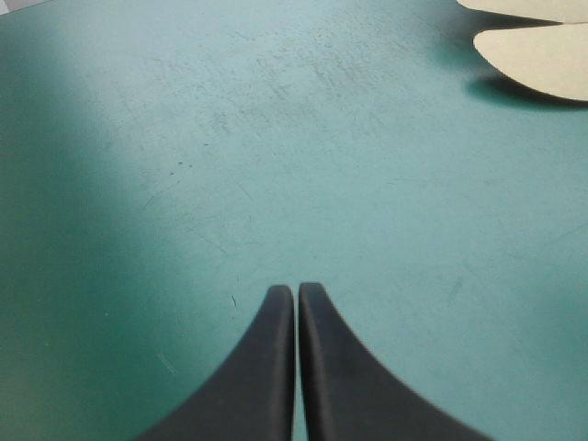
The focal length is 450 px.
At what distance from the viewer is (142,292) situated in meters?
0.311

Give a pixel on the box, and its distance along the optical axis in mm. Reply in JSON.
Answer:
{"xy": [542, 60], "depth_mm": 427}

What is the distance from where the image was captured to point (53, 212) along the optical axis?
0.370 metres

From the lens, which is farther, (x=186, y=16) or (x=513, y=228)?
(x=186, y=16)

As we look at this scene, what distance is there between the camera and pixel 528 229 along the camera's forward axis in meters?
0.317

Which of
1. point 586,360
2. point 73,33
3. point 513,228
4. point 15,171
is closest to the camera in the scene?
point 586,360

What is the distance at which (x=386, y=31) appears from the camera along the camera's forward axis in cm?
51.2

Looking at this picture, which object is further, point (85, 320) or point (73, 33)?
point (73, 33)

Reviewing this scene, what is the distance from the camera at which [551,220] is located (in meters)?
0.321

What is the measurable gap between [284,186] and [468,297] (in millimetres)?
158

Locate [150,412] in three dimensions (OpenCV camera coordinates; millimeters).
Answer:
(-79, 121, 258)

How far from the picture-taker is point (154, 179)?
386mm

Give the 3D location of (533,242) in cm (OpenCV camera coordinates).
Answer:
(16.4, 3.0, 31.0)

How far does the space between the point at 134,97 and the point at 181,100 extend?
0.169 feet

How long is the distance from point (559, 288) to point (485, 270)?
1.68 inches

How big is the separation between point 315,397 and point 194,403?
0.064ft

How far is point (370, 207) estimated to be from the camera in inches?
13.52

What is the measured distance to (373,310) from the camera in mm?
286
